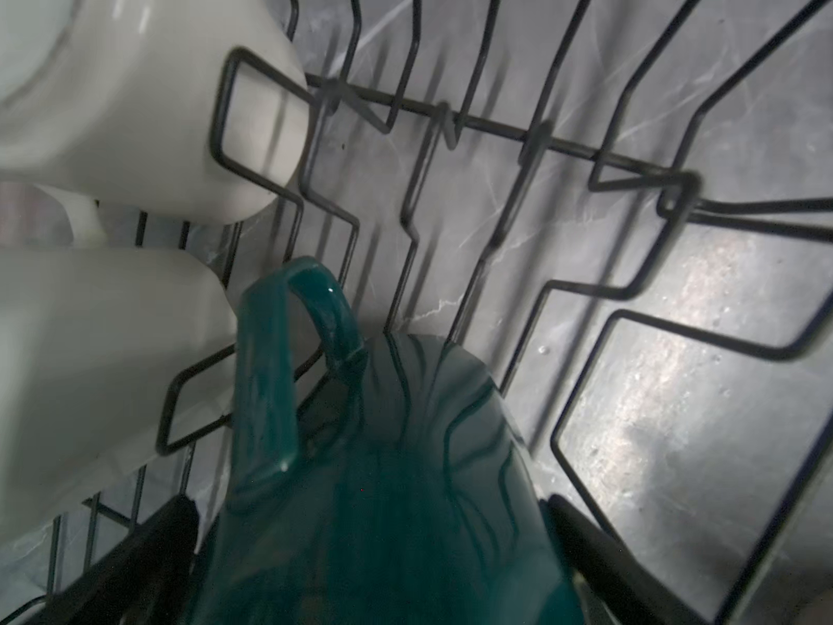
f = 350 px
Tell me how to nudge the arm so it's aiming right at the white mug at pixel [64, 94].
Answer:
About 6.5 cm to the left and 9.4 cm up.
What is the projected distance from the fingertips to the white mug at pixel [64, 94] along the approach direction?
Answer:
Around 2.2 cm forward.
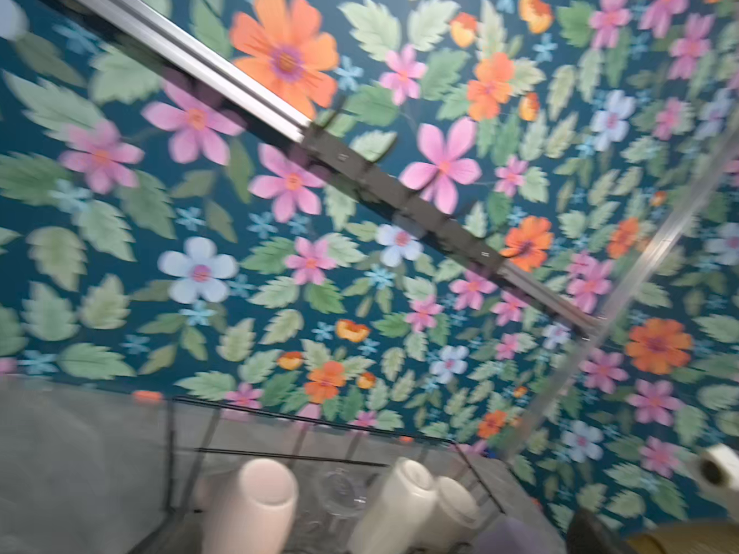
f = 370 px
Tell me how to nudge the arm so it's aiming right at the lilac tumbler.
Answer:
About 13.4 cm to the right and 31.8 cm down.
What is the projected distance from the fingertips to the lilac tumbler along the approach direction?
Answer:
Around 19.9 cm forward.
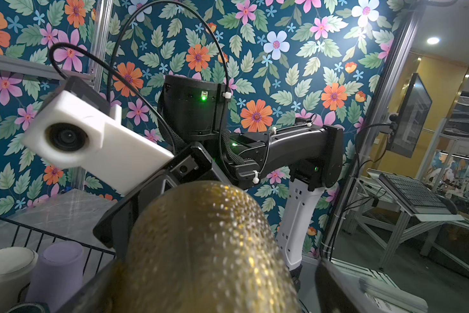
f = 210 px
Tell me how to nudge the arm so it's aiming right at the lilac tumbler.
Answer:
About 25.5 cm to the left and 22.9 cm down.
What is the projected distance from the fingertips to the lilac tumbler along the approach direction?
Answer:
Around 14.3 cm forward.
